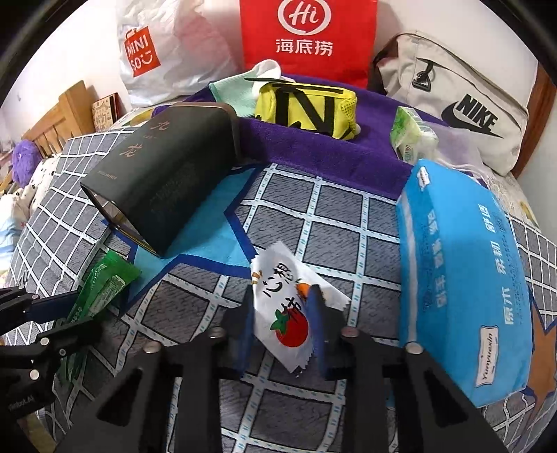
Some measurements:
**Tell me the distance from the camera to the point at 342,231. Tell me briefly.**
15.2 cm, roughly.

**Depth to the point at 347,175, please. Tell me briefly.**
That's 17.1 cm.

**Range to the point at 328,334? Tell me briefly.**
Roughly 8.0 cm.

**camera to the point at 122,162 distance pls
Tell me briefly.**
Close to 10.7 cm.

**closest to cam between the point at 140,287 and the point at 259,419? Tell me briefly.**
The point at 259,419 is nearer.

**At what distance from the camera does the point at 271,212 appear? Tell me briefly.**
That's 15.9 cm.

